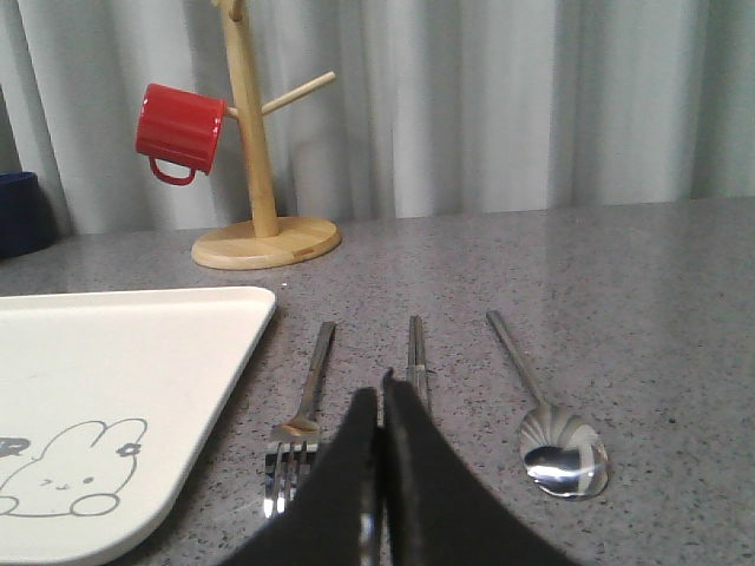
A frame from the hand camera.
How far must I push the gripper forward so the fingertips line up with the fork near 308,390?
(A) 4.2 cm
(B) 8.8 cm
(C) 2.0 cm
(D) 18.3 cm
D
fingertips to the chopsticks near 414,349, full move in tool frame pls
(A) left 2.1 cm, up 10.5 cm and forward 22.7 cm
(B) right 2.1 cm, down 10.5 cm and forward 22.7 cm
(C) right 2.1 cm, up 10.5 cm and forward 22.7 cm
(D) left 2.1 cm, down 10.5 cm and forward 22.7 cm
B
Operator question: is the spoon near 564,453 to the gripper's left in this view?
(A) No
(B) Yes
A
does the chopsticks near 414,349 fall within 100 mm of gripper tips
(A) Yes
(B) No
B
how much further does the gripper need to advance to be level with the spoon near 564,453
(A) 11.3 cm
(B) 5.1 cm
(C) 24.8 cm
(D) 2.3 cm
A
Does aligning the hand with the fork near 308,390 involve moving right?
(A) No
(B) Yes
A
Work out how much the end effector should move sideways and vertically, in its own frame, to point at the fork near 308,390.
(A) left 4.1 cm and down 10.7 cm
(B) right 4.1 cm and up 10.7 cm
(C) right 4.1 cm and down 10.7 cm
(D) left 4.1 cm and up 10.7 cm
A
